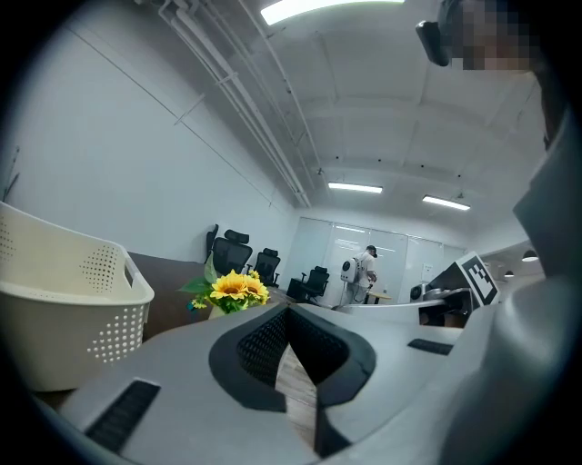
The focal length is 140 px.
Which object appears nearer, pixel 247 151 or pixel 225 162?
pixel 225 162

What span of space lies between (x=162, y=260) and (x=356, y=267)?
2223mm

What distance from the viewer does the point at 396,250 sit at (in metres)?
2.905

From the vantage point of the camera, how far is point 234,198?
7.113ft

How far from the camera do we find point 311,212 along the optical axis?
405.1cm

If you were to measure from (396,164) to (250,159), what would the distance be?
316.7cm

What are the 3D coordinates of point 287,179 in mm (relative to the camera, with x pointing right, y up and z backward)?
(-27, 1178, -2877)

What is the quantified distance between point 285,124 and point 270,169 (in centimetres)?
102.5

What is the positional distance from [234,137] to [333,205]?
303.5cm

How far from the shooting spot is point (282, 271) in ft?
12.722

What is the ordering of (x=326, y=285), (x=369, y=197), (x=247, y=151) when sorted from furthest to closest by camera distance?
(x=369, y=197) > (x=326, y=285) > (x=247, y=151)

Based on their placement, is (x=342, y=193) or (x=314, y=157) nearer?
(x=314, y=157)

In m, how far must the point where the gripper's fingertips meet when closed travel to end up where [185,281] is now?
0.605

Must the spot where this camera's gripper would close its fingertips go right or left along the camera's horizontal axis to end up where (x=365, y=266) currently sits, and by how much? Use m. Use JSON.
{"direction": "right", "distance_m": 1.137}

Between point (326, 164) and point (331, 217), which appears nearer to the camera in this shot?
point (326, 164)

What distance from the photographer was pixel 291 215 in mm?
4130

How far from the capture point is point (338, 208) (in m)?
3.772

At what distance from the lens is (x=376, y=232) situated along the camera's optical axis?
321.4 centimetres

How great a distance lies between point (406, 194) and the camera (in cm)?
301.8

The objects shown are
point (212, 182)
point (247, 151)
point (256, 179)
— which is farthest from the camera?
point (256, 179)

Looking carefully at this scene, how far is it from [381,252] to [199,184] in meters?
3.970

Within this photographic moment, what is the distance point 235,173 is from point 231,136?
2.007 feet

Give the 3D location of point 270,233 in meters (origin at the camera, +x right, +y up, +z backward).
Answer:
(-0.450, -0.018, -3.313)

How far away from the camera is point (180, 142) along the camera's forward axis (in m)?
1.204

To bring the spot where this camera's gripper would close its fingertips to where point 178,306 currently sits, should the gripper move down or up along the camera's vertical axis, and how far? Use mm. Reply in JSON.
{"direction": "down", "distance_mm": 155}

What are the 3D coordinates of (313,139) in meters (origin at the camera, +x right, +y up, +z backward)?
(0.544, 2.111, -2.705)

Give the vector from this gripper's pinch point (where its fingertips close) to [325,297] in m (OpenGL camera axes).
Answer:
(0.917, -1.602, -3.161)
